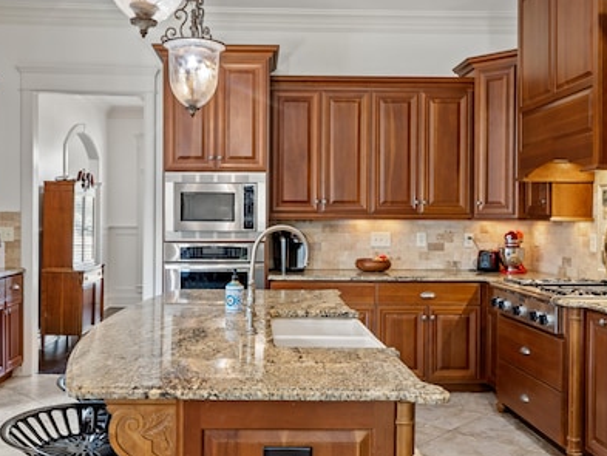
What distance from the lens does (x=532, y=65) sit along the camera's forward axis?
373cm

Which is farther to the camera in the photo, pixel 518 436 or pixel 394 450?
pixel 518 436

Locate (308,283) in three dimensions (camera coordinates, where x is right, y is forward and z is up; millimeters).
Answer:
(31, 4476, -409)

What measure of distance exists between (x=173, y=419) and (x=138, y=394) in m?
0.13

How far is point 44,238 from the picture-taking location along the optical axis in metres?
6.13

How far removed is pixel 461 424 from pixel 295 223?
2050 mm

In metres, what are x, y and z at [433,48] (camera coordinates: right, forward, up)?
(1.09, 5.18, 1.51)

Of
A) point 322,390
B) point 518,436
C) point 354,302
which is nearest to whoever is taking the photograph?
point 322,390

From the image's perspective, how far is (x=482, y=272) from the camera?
4.88 m

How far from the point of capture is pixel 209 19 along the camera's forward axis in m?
4.99

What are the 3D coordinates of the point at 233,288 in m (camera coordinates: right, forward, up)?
(-0.31, 2.68, -0.27)

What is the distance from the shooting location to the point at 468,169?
481cm

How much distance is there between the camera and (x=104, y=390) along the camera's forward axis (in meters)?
1.48

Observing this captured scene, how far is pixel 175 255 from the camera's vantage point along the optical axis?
4.49m

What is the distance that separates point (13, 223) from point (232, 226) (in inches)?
74.8

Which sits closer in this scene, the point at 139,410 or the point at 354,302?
the point at 139,410

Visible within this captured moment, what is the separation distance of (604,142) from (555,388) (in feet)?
4.36

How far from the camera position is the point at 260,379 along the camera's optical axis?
156 centimetres

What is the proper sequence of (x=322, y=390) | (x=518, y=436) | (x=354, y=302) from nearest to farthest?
(x=322, y=390) < (x=518, y=436) < (x=354, y=302)

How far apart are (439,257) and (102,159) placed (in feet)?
16.9

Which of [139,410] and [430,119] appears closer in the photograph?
[139,410]

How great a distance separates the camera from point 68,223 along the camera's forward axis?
6124mm

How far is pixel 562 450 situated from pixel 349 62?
3.29m
